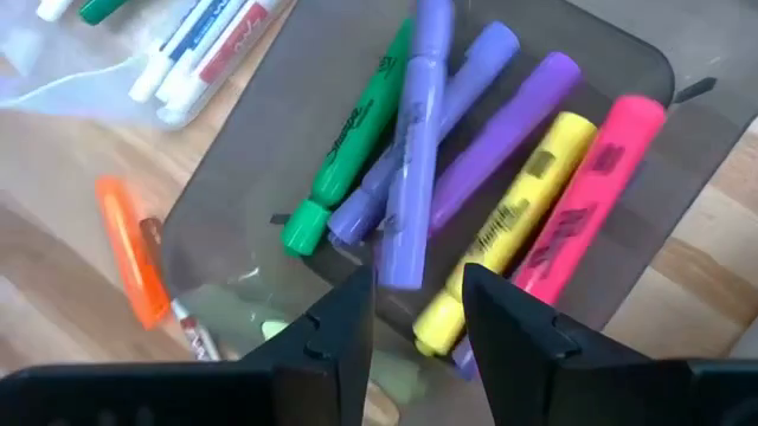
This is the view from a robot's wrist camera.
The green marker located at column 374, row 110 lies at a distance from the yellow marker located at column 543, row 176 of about 0.078m.
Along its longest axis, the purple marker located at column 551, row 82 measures 0.088m.
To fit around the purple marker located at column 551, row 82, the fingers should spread 0.015m.
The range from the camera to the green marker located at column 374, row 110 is 0.172m.
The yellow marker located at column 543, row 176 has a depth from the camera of 0.157m.
